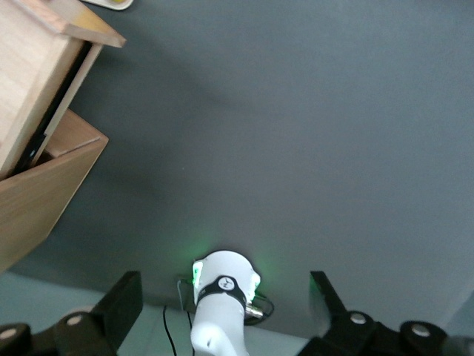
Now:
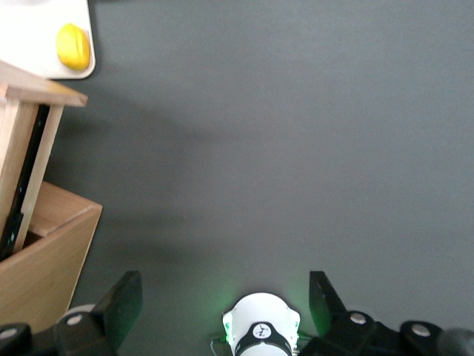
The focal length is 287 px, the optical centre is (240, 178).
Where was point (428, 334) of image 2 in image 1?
on the gripper
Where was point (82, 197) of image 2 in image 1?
[91, 126]
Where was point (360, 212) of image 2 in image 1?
[338, 207]
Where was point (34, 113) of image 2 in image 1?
[78, 47]
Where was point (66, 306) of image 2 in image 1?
[55, 219]
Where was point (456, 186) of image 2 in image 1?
[426, 207]
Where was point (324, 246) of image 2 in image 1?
[298, 227]
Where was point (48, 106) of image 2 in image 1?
[91, 43]
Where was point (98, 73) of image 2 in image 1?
[133, 10]
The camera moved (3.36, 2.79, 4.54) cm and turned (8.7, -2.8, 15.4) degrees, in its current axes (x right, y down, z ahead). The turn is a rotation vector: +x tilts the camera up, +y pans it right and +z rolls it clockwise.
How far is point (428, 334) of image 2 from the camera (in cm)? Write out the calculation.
Match in image 1: it moves with the camera, so can't triangulate
Estimated depth: about 8.5 cm
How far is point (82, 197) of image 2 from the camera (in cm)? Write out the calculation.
Match in image 1: (91, 126)
Lens distortion: small
With the camera's turn undone = (91, 126) rotated by (-8.7, 2.8, -15.4) degrees = (107, 208)
Disparity in x = 107 - 82 = 25 px
Pixels from centre = 107 - 240 = -133 px
Depth = (focal length * move right - pixels from centre * move ahead) / disparity = (287 * 3.36 - (-133) * 4.54) / 25 = (964.32 - (-603.82)) / 25 = 1568.14 / 25 = 62.7 cm
